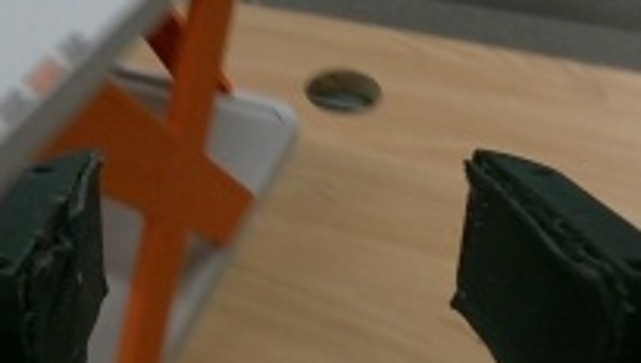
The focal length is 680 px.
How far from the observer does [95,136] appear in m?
0.200

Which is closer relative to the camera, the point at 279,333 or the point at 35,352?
the point at 35,352

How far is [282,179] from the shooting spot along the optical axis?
1.260 feet

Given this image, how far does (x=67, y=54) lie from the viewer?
0.547 ft

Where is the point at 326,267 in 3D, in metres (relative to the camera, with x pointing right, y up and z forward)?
(0.002, -0.042, 0.341)

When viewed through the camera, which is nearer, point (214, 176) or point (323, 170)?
point (214, 176)

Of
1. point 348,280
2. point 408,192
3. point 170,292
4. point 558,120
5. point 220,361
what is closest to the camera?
point 170,292

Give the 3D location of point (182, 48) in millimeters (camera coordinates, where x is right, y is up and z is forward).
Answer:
(-50, 48, 240)

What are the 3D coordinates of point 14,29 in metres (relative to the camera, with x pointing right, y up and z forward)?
(-0.084, 0.042, 0.175)

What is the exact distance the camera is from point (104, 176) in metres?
0.208

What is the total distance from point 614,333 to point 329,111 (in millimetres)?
364

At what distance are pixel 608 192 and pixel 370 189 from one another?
0.127 metres

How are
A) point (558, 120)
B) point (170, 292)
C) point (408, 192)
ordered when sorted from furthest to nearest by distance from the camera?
point (558, 120) > point (408, 192) > point (170, 292)

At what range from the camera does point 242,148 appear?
38.8 centimetres

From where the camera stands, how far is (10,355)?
0.067 meters

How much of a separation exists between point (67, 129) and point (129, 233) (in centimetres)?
15.8

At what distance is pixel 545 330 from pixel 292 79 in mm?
382

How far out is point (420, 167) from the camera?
39.7 centimetres

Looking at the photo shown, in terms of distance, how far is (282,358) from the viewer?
30.2 centimetres

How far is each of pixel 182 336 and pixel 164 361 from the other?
1.6cm

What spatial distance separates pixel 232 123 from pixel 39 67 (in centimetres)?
24.2

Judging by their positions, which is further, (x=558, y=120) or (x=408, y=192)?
(x=558, y=120)

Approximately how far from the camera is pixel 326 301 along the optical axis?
1.070ft
